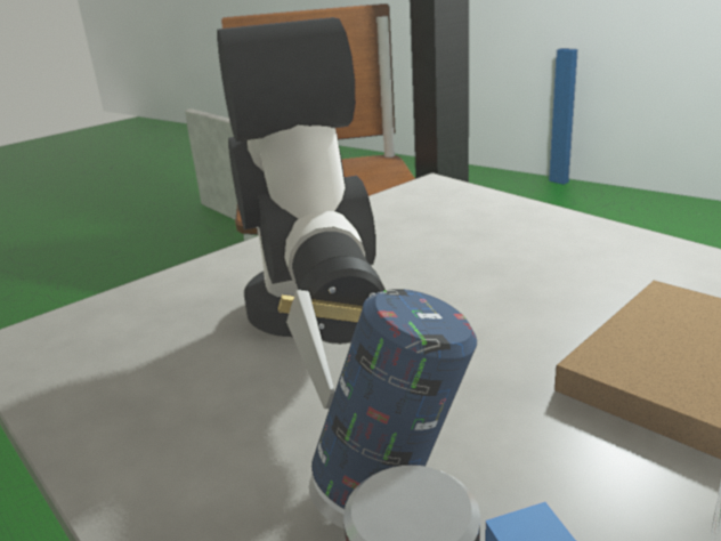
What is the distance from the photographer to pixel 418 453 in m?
0.41

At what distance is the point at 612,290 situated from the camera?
2.474ft

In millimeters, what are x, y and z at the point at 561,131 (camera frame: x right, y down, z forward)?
(836, -577, 2801)

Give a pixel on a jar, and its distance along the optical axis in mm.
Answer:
(390, 393), 388 mm

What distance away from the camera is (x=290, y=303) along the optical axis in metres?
0.52

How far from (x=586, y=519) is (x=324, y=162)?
35.6cm

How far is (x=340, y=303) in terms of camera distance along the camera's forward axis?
0.54 m

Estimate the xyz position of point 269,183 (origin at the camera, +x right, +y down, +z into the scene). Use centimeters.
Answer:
(-8.4, -8.1, 62.3)

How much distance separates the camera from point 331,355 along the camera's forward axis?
674 millimetres

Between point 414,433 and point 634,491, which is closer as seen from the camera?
point 414,433

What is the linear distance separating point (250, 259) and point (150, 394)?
29.7cm

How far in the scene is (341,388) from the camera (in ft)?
1.37

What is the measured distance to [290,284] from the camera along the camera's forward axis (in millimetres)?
708

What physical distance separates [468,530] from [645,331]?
0.38 metres

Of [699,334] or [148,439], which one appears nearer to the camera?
[148,439]

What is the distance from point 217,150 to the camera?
2.69 metres

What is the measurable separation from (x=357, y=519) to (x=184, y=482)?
0.822 ft
